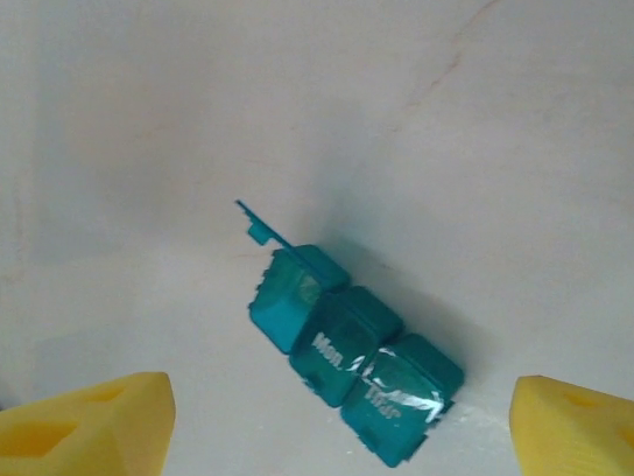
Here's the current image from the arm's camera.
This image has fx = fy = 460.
(1) distance from camera to the white table @ (525, 104) in inches?
Solution: 5in
(2) How much more remote from the camera is pixel (6, 88) than pixel (533, 21) in inches?
Solution: 9in
(3) Find the depth of pixel (199, 301). Give it in inches.
Solution: 10in
(4) Compare the depth of pixel (34, 266) and pixel (253, 27); which is closer to the camera?
Solution: Pixel (253, 27)
(5) Checking: how far is the white table @ (525, 104) from pixel (6, 88) in inches?
Solution: 16in
(6) What's the distance from my viewpoint to pixel (171, 369) in inches?
Solution: 11in
